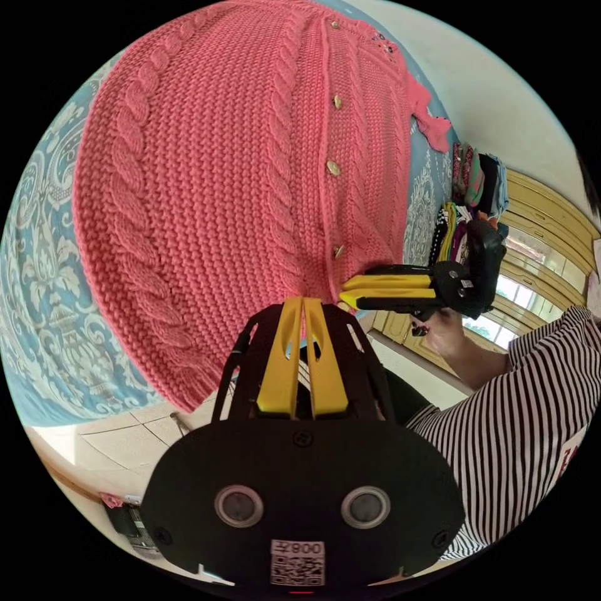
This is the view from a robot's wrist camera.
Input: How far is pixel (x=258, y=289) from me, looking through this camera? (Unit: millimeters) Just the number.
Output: 174
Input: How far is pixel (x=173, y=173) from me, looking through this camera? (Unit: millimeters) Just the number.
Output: 91
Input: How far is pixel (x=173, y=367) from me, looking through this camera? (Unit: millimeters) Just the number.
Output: 132
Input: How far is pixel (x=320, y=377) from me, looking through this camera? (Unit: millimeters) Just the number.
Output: 73
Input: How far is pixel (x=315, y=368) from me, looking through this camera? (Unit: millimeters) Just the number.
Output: 77
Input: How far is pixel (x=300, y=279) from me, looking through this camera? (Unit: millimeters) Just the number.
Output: 195
